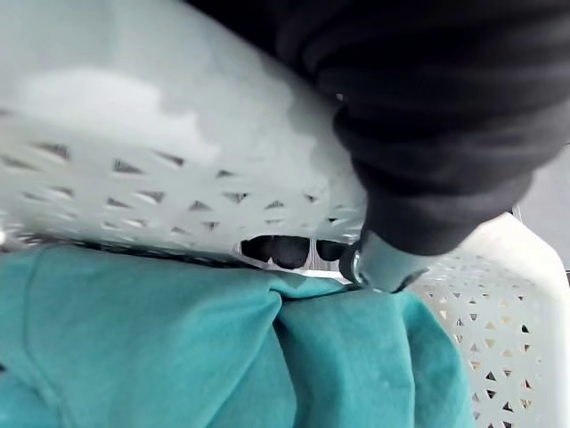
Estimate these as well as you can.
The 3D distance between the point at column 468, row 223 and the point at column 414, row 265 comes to 2.2 centimetres.
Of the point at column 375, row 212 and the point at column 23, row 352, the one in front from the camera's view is the point at column 375, row 212.
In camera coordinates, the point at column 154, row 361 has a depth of 9.8 centimetres.
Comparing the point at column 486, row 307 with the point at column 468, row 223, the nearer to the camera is the point at column 468, row 223.
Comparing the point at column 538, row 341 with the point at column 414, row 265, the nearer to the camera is the point at column 414, row 265.
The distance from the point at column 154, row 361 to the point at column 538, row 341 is 21.7 centimetres.
